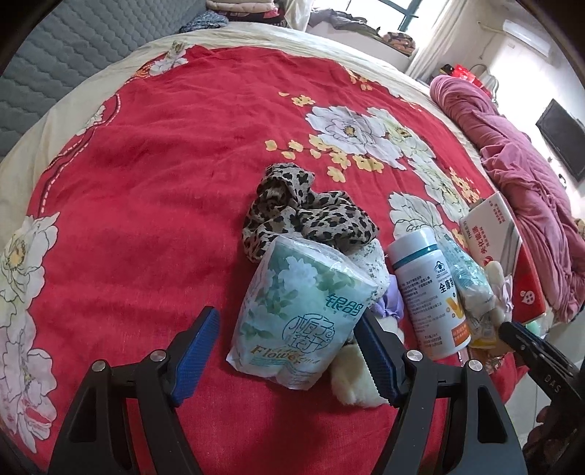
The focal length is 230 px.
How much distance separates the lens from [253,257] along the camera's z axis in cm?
12.8

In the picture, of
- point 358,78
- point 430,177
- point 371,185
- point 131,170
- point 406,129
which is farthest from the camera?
point 358,78

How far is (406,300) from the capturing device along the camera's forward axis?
16.6 centimetres

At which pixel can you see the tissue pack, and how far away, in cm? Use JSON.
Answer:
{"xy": [298, 314], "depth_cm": 9.6}

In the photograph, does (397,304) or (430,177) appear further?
(430,177)

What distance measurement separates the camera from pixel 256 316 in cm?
9.9

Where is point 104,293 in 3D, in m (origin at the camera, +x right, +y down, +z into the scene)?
(-0.119, 0.028, 0.108)

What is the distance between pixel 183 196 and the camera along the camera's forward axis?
159 millimetres

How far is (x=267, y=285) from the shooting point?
9.7 centimetres

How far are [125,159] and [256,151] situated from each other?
0.133m

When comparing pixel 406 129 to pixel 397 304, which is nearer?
pixel 397 304

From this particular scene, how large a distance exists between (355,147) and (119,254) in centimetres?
28.8

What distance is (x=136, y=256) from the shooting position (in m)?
0.126

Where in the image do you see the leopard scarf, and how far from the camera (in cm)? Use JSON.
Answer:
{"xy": [304, 216], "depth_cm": 12.5}

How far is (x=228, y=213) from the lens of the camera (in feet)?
0.526

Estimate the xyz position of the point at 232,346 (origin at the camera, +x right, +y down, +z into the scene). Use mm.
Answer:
(-30, 52, 111)

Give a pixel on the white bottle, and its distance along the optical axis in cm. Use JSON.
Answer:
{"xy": [428, 292], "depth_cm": 14.9}

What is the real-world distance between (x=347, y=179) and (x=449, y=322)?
17.1 cm

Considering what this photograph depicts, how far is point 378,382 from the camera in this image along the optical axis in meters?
0.076

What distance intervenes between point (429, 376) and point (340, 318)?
0.048 meters
